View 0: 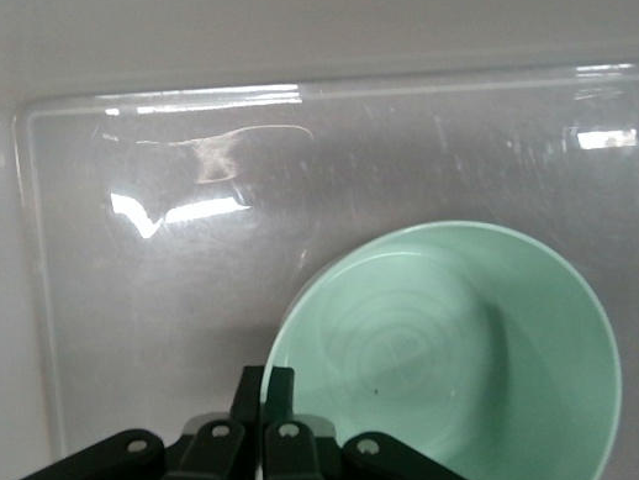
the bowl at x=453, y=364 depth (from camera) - 20.4 centimetres
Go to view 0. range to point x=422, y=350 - 20.3 centimetres
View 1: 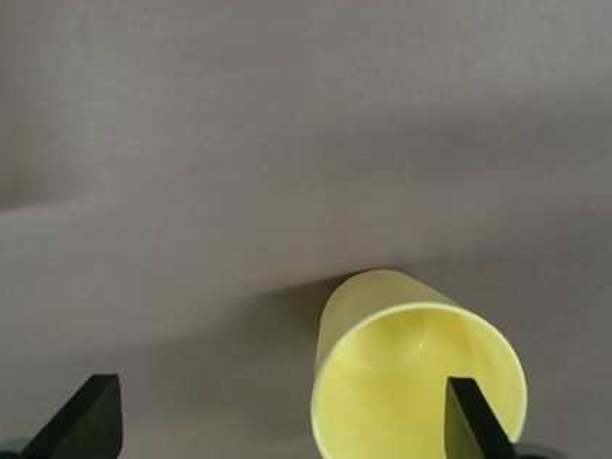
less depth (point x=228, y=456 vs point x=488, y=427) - point x=488, y=427
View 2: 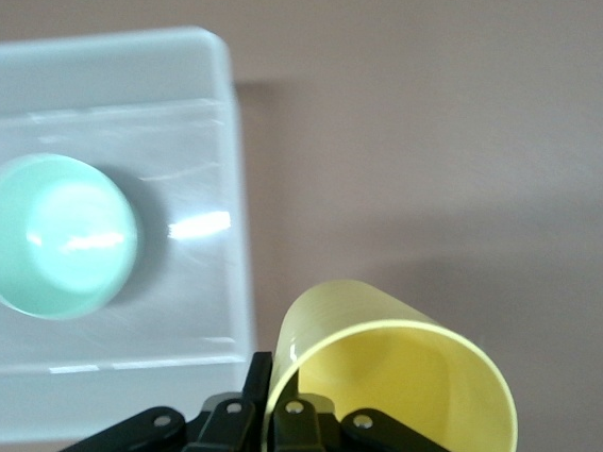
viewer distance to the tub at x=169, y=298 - 34.2 centimetres
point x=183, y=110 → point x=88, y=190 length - 10.4 centimetres
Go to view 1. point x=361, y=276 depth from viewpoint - 26.7 centimetres
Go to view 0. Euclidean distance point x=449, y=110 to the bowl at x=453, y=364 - 10.5 centimetres
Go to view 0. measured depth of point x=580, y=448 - 17.0 centimetres
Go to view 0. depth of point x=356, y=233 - 19.6 centimetres
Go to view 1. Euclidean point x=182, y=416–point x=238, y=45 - 18.1 centimetres
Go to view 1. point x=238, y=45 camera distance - 25.1 centimetres
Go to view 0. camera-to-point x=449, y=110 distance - 19.0 centimetres
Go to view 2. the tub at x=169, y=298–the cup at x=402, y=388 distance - 22.1 centimetres
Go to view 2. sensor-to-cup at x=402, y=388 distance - 18.6 centimetres
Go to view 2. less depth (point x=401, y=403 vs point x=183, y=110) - point x=401, y=403
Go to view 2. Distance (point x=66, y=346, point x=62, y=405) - 6.9 centimetres
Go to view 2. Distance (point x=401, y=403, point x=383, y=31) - 29.1 centimetres
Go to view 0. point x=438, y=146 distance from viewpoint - 19.2 centimetres
